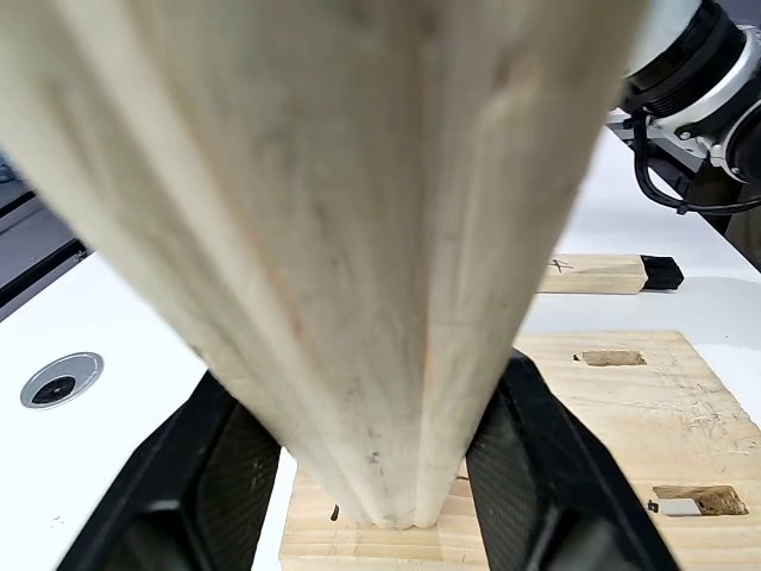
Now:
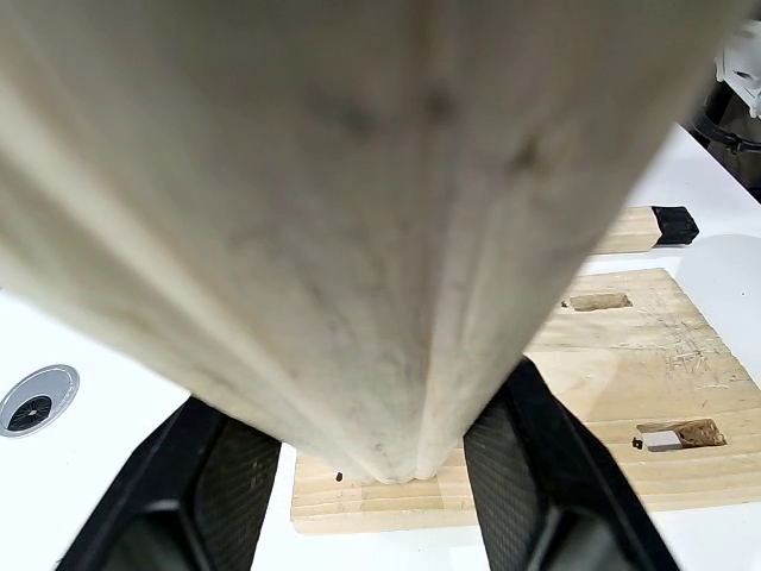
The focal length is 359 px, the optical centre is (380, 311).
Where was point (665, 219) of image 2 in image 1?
[652, 266]
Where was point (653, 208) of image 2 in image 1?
[641, 256]
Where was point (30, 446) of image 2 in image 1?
[48, 420]
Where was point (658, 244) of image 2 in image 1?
[645, 288]
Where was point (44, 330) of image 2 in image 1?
[80, 322]
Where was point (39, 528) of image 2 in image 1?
[42, 490]
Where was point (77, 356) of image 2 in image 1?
[106, 346]
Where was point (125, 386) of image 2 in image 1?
[144, 373]
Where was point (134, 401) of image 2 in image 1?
[150, 387]
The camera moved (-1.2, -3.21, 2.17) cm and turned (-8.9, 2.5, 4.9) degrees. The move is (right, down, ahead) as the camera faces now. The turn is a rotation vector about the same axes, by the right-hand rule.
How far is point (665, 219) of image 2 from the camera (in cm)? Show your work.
In image 1: (652, 266)
Lens distortion: small
Without the rotation = (652, 266) rotated by (8.9, -2.5, -4.9) degrees = (630, 187)
Parallax in x = 630 − 665 = -35 px
Pixels from centre = 630 − 380 = 250 px
Depth = (focal length × move right − pixels from centre × move ahead) / parallax = (359 × (-1.2) − 250 × 2.17) / (-35) = (-430.8 − 542.5) / (-35) = -973.3 / (-35) = 27.8 cm
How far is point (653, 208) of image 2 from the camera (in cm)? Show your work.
In image 1: (641, 256)
Lens distortion: small
Without the rotation = (641, 256) rotated by (8.9, -2.5, -4.9) degrees = (620, 178)
Parallax in x = 620 − 653 = -33 px
Pixels from centre = 620 − 380 = 240 px
Depth = (focal length × move right − pixels from centre × move ahead) / parallax = (359 × (-1.2) − 240 × 2.17) / (-33) = (-430.8 − 520.8) / (-33) = -951.6 / (-33) = 28.8 cm
